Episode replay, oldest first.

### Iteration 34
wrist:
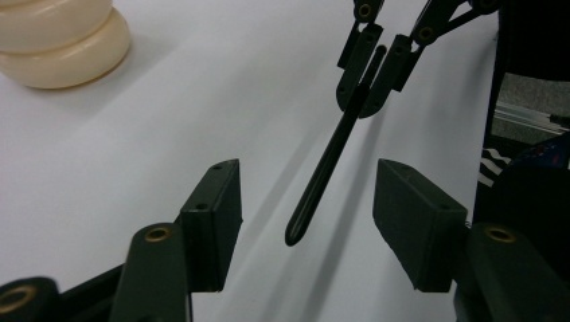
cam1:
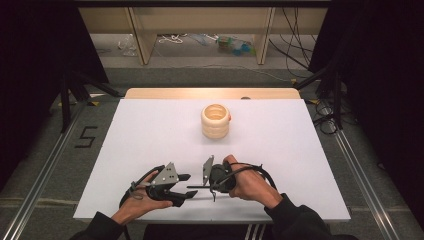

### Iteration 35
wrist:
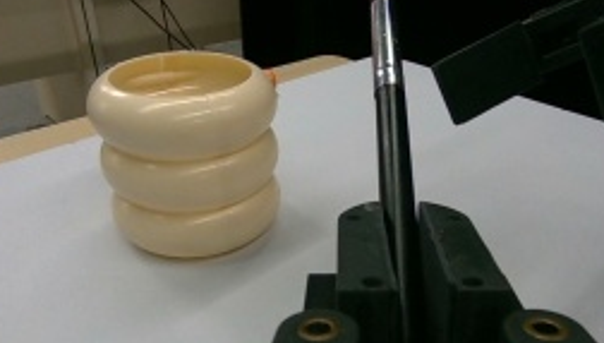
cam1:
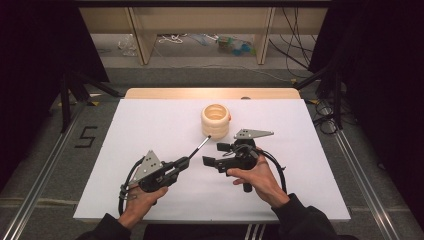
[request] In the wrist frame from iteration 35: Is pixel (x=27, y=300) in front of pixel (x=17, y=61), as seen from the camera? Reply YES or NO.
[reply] YES
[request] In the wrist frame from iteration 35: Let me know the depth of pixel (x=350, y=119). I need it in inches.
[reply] about 19.8 in
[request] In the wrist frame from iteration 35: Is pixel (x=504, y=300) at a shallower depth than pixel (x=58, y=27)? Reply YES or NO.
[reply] YES
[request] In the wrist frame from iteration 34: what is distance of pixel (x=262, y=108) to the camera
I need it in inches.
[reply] about 8.6 in
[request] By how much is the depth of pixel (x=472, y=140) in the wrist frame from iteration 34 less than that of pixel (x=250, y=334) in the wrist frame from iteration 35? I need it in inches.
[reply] 2.4 in
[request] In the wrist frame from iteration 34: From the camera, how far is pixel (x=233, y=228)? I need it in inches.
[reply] about 3.5 in
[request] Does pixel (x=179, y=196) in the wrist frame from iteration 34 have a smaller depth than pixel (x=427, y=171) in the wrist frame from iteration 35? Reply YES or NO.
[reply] YES
